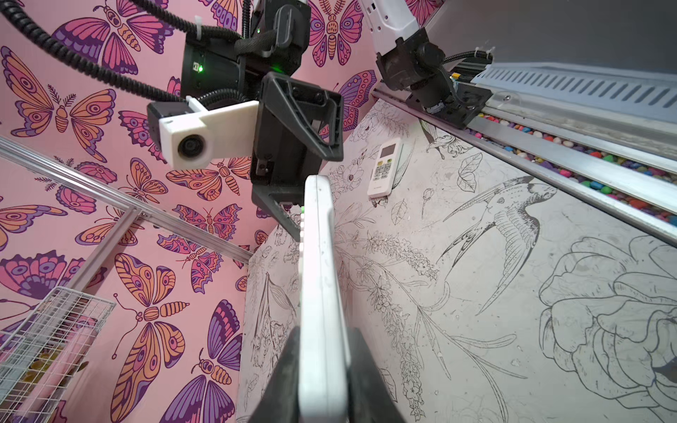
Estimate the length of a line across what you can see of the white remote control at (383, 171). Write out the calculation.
Physical size ~ 13.5 cm
Endpoints: (377, 197), (392, 139)
Apparent size = sqrt((392 - 377)**2 + (197 - 139)**2) = 60 px
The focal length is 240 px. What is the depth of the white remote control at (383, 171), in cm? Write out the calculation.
Depth = focal length * physical size / apparent size = 240 * 13.5 / 60 = 54.0 cm
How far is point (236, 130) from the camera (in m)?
0.209
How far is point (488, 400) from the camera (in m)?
0.236
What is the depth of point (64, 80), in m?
0.589
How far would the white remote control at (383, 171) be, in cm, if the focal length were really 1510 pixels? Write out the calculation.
Depth = focal length * physical size / apparent size = 1510 * 13.5 / 60 = 339.8 cm
